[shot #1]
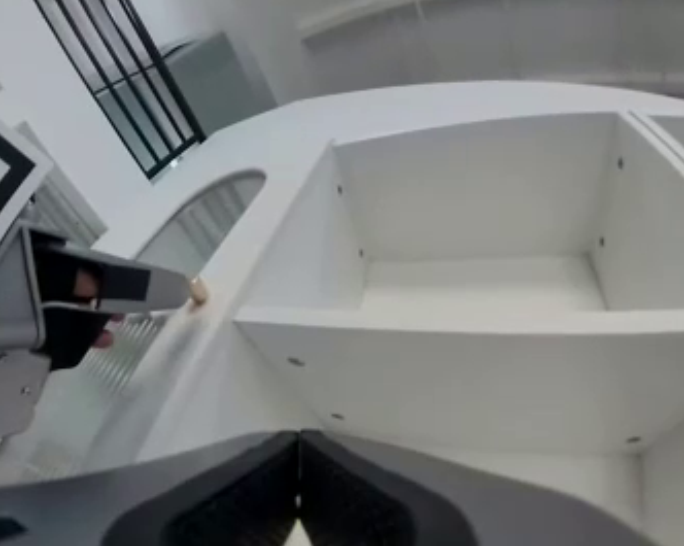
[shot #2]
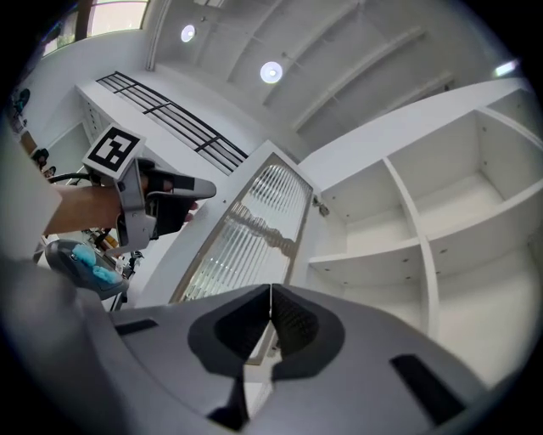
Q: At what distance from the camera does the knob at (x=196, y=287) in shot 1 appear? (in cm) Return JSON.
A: {"answer_cm": 22.9}
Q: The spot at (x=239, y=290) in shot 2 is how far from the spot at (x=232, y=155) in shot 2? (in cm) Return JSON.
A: {"answer_cm": 261.4}
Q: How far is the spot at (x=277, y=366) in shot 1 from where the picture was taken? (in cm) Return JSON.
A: {"answer_cm": 27.1}
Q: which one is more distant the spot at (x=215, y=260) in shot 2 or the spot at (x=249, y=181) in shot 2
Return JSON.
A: {"answer": "spot at (x=249, y=181) in shot 2"}
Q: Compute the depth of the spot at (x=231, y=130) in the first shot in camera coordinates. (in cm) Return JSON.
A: {"answer_cm": 206.7}
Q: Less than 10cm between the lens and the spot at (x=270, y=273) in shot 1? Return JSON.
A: {"answer": false}
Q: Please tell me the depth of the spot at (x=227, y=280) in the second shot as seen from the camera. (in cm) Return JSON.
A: {"answer_cm": 21.7}
